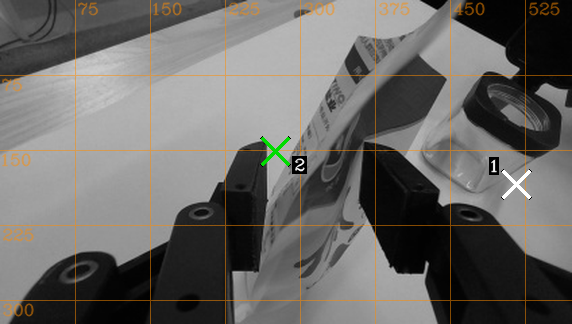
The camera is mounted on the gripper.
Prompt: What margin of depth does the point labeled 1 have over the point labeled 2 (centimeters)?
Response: 4.7 cm

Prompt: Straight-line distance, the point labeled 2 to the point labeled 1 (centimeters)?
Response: 26.3 cm

